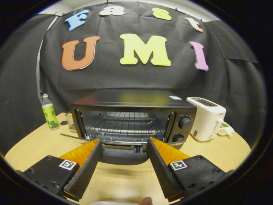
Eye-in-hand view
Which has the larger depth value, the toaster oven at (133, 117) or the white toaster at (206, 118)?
toaster oven
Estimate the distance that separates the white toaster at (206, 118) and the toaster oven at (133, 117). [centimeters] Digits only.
31.5
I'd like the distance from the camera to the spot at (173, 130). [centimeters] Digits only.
22.7
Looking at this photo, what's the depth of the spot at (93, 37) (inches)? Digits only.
19.3
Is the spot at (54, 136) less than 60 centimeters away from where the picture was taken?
Yep.
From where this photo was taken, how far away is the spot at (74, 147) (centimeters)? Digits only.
26.5
